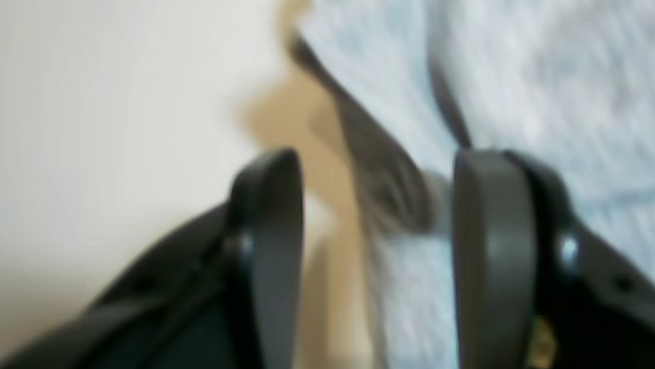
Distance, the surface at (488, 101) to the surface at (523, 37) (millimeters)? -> 17
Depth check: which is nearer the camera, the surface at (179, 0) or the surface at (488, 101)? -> surface at (488, 101)
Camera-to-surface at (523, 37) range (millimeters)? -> 127
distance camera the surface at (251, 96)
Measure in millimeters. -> 195
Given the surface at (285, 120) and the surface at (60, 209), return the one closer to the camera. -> surface at (285, 120)
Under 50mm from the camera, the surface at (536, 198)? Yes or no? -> no
